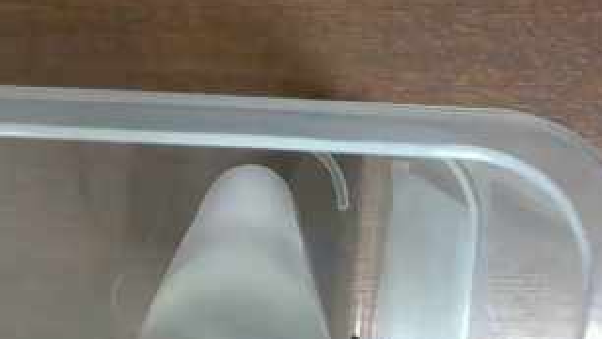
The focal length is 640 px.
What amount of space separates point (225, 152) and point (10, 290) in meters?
0.079

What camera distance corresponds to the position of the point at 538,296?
204 mm

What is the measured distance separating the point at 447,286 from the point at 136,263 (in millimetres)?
93

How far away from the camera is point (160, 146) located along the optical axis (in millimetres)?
180

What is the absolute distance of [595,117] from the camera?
0.648ft

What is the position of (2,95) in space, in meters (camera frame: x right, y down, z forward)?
(-0.086, -0.021, 0.173)

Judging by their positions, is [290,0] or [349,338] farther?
[349,338]

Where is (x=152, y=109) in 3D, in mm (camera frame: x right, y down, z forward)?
(-42, -17, 178)

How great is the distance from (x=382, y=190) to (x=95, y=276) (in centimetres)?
8.9

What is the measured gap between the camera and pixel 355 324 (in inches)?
7.84

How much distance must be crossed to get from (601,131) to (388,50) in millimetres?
66

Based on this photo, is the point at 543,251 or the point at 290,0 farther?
the point at 543,251

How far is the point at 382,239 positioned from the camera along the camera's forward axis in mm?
194

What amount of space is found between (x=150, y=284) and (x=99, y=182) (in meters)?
0.035

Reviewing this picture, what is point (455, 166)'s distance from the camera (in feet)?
0.625

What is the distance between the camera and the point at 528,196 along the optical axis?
0.642ft

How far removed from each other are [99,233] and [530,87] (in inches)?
5.19

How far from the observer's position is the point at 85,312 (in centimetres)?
18.9

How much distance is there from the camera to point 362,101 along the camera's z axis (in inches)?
7.39

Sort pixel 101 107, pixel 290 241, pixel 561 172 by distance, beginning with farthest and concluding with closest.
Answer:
1. pixel 561 172
2. pixel 101 107
3. pixel 290 241

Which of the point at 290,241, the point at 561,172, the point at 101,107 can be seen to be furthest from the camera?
the point at 561,172

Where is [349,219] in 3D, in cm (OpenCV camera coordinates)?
(1.3, 1.5, 19.1)

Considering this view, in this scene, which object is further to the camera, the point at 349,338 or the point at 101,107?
the point at 349,338
